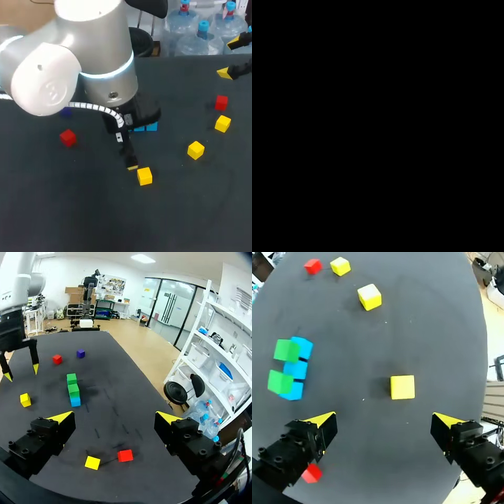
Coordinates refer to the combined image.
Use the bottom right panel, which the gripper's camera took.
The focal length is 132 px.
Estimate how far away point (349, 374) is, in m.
0.200
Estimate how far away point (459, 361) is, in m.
0.204
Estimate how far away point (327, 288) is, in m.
0.226
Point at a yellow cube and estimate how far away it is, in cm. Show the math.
Location: (401, 387)
Endpoints: (401, 375), (403, 399)
Size in pixels = sqrt((403 - 401)^2 + (399 - 375)^2) = 24 px
True size: about 3.1 cm
Distance from the camera = focal length * true size / size in pixels = 132 * 3.1 / 24 = 17.1 cm
